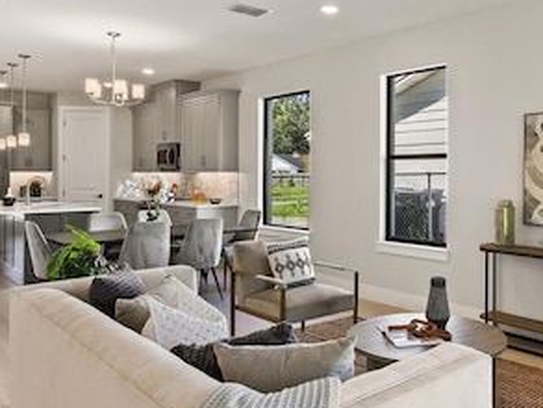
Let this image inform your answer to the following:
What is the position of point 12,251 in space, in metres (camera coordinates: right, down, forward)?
(-3.07, 0.54, 7.83)

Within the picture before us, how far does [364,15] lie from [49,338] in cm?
376

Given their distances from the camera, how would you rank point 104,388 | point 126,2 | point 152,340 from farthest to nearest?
point 126,2
point 152,340
point 104,388

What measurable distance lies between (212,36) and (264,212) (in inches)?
105

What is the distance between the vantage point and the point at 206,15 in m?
5.19

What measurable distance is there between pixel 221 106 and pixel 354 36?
2.72 meters

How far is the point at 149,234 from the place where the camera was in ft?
18.6

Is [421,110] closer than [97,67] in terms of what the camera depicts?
Yes

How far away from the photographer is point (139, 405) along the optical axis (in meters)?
1.61

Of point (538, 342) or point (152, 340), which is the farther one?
point (538, 342)

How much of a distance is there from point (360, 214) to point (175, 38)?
2676mm

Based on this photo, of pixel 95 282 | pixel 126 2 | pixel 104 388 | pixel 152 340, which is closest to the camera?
pixel 104 388

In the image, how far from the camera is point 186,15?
17.2 feet

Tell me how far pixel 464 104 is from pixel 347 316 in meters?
2.21

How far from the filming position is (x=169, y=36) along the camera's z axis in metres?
6.06

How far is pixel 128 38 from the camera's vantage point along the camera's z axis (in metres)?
6.22

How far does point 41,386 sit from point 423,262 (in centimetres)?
365

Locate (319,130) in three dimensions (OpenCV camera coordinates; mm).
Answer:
(584, -856, 6559)

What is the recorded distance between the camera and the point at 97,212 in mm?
7566

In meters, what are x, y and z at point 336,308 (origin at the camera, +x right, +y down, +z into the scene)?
(0.51, 0.77, 4.30)

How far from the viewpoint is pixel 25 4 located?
16.6 ft

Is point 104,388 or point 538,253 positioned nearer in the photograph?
point 104,388

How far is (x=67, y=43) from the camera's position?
6557mm
